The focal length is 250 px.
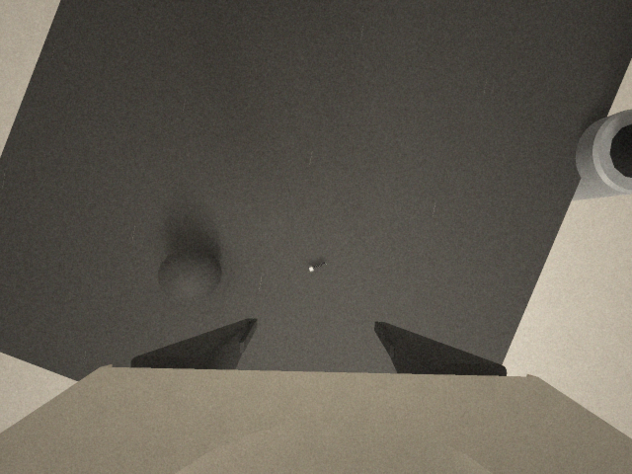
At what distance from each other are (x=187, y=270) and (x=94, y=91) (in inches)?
9.09

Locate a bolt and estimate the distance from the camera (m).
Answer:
(315, 267), 0.272 m

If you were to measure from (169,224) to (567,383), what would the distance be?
187.9 cm

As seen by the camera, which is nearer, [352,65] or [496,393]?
[496,393]

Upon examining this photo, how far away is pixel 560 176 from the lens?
280 mm

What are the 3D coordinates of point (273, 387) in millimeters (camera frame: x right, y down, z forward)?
(-12, 41, 68)

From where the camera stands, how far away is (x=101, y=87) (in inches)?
10.56

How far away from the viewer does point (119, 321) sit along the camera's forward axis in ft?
0.901

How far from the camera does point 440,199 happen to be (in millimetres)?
278

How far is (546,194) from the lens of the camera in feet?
0.920

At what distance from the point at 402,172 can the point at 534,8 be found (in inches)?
9.23

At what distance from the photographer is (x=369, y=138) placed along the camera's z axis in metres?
0.275

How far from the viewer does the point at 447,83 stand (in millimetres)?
275

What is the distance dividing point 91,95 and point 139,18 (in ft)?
0.323

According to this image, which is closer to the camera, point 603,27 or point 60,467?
point 60,467

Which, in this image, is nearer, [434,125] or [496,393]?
[496,393]

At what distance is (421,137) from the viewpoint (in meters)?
0.276

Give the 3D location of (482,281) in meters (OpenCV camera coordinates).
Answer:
(0.190, 0.051, 0.281)
